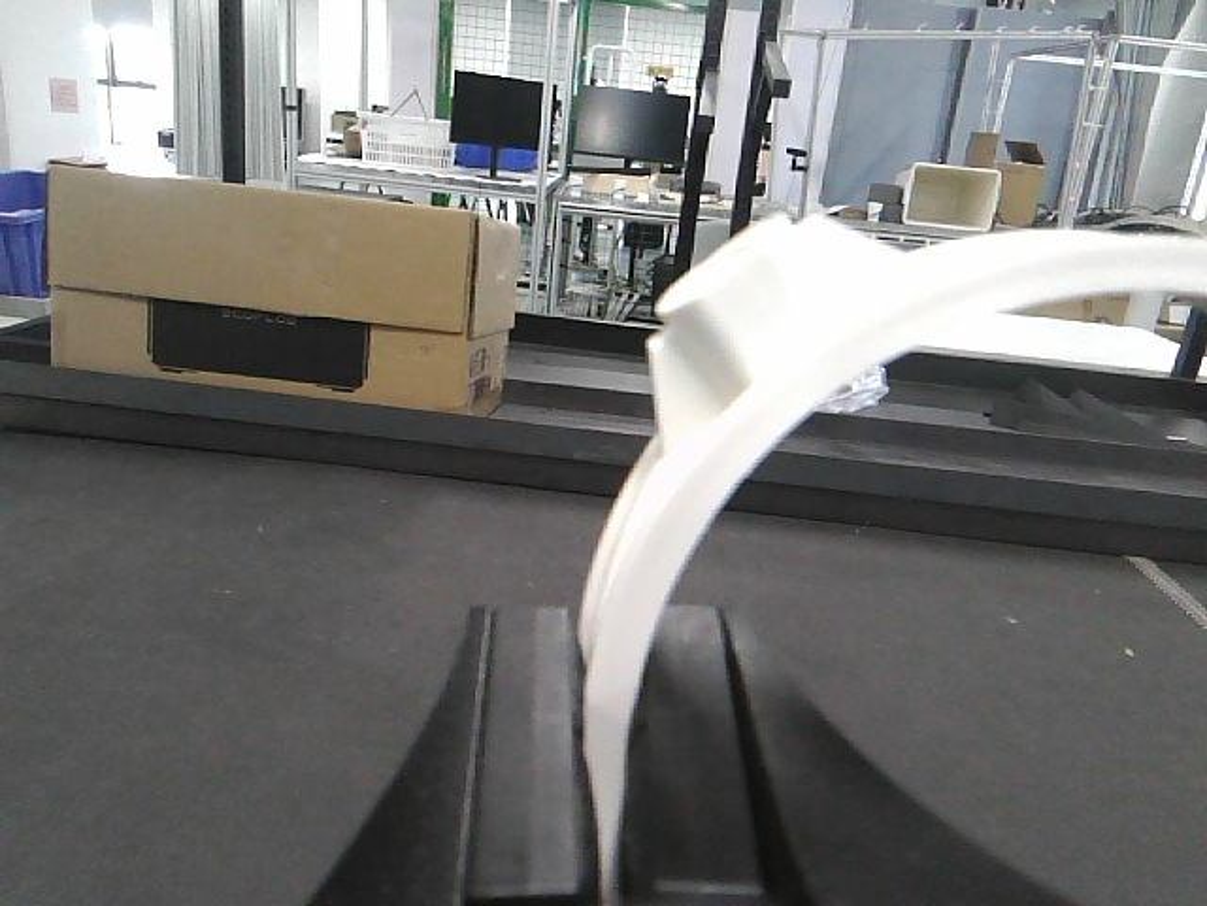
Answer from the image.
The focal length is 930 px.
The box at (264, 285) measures 0.217 m across.
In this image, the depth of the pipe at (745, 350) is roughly 0.098 m.
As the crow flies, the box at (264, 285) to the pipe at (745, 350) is 0.981 m.
